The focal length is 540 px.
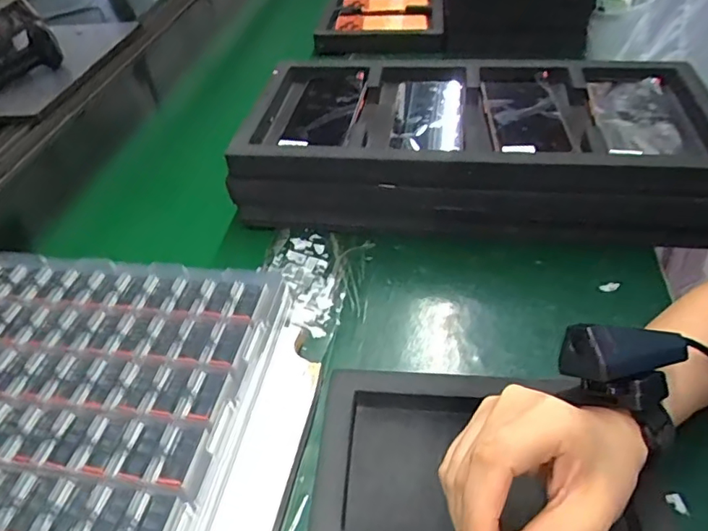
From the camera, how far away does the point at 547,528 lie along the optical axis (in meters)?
0.24

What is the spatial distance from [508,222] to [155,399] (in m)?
0.36

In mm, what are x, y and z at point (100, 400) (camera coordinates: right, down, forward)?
(-189, 100, 404)

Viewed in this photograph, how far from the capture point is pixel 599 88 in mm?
609

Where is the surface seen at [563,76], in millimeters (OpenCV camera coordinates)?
(239, -217, 619)

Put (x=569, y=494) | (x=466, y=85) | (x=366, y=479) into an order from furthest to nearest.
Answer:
(x=466, y=85)
(x=366, y=479)
(x=569, y=494)

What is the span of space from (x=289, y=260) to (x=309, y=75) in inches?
10.41

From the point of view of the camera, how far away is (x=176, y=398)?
1.308ft

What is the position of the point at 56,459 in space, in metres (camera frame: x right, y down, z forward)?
(-0.204, 0.133, 0.371)

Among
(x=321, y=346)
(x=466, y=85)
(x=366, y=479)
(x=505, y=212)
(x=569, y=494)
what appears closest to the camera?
(x=569, y=494)

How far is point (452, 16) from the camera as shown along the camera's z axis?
905 mm

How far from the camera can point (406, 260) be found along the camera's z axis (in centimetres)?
55.0

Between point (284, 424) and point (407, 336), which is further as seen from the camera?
point (407, 336)

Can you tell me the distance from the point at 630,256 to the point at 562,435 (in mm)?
353

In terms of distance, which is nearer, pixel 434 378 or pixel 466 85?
pixel 434 378

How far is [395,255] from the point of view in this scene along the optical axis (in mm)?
556

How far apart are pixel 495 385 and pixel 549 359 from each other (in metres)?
0.08

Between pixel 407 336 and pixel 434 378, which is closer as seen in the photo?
pixel 434 378

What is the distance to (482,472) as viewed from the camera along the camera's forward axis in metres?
0.23

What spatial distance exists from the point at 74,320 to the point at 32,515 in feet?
0.56

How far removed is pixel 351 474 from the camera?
0.38 meters

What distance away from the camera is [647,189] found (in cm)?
49.6

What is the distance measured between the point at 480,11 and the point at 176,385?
2.544ft
